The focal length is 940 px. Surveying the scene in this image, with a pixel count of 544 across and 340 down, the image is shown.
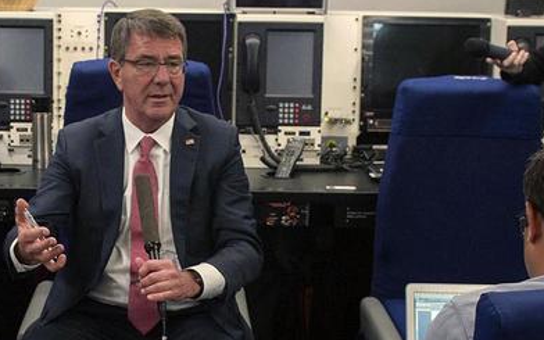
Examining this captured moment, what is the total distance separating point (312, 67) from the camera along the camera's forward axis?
3.26m

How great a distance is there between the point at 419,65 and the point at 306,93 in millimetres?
409

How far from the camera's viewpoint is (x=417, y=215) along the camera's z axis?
2.60m

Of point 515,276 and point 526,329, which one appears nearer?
point 526,329

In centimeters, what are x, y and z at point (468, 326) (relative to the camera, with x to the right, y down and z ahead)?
(31, 25, 152)

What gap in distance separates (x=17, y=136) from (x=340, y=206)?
111 centimetres

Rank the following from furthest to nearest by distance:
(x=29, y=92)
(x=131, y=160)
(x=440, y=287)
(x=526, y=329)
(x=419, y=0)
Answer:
1. (x=419, y=0)
2. (x=29, y=92)
3. (x=131, y=160)
4. (x=440, y=287)
5. (x=526, y=329)

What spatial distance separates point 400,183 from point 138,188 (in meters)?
0.76

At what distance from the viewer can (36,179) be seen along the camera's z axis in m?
2.90

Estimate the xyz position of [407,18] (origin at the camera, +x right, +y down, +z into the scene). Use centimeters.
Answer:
(45, -51, 333)

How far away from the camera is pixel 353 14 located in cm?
332

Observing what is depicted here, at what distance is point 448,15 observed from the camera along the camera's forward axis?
11.1 ft

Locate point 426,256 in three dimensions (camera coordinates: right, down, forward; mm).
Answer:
(416, 236, 2619)

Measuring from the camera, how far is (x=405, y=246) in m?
2.61

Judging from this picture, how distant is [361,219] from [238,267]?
2.26ft

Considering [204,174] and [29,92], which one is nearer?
[204,174]

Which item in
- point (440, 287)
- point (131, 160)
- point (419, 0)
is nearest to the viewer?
point (440, 287)

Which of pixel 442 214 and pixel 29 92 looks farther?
pixel 29 92

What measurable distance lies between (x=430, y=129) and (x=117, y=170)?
833mm

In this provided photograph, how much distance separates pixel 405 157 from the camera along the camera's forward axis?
2570mm

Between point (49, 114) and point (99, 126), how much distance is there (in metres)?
0.72

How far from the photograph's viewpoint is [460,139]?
102 inches

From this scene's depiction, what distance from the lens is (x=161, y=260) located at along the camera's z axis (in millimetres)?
2173
